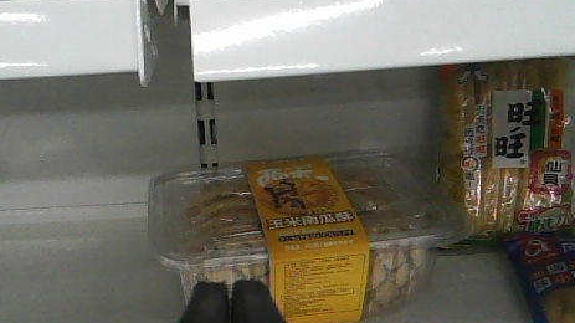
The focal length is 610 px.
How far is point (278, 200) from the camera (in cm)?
48.8
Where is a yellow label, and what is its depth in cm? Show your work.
Location: (318, 242)
Edges: (268, 249), (362, 228)
Size in the image = √((362 - 268)² + (249 - 228)²) = 96 px
True size ≈ 7.1 cm
Distance from the camera = focal length × true size / size in the image = 610 × 7.1 / 96 = 45.1 cm
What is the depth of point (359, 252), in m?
0.436
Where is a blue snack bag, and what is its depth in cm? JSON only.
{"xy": [571, 276], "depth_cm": 47.5}
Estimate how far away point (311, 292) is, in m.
0.454
